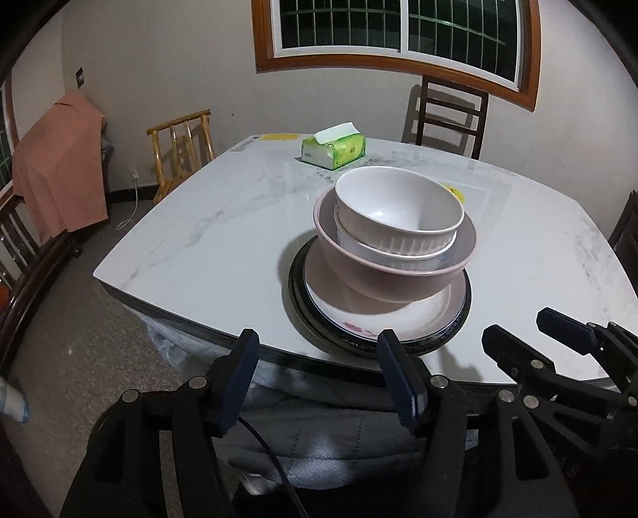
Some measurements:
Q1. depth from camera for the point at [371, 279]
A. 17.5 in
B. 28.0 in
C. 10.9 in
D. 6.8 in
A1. D

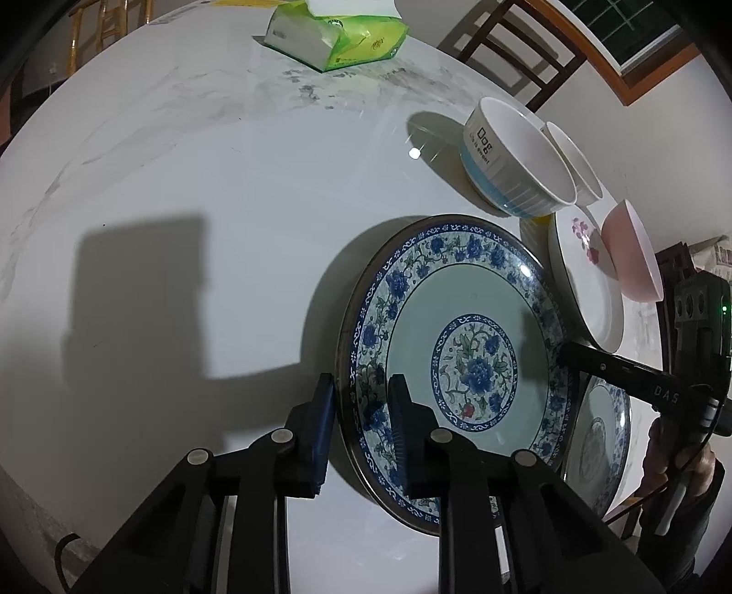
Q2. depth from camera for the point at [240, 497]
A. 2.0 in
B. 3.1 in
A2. A

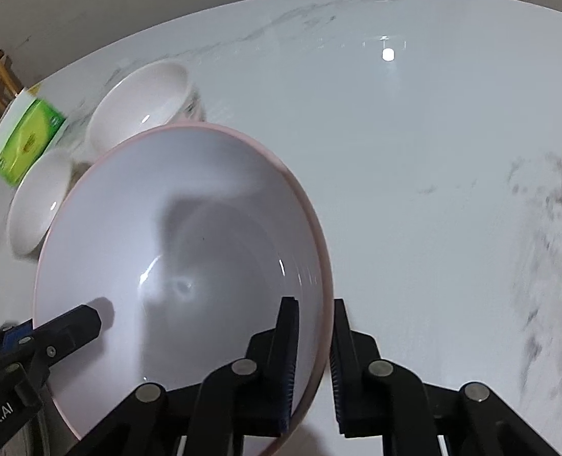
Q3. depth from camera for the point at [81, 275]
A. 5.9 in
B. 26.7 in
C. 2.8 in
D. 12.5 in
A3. A

